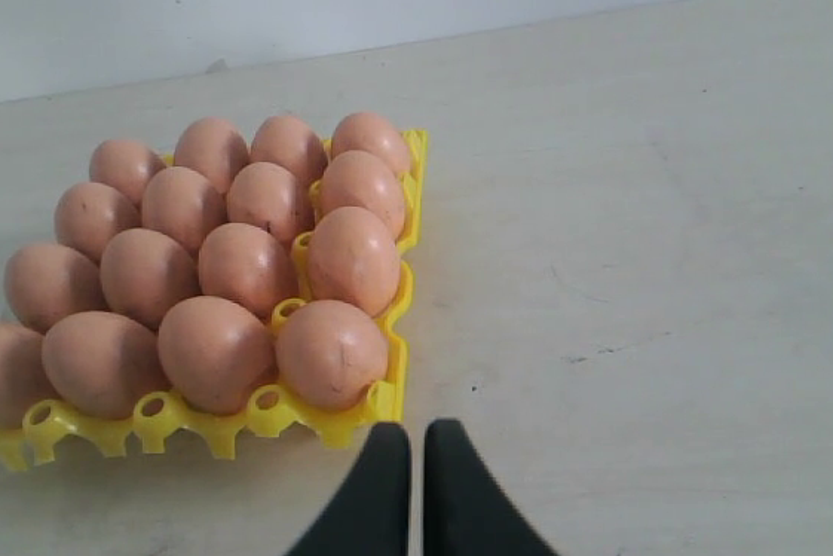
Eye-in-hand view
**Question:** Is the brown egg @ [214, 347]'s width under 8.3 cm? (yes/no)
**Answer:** yes

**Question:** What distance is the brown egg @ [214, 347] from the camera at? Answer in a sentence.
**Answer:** From where the picture was taken, the brown egg @ [214, 347] is about 29.1 cm away.

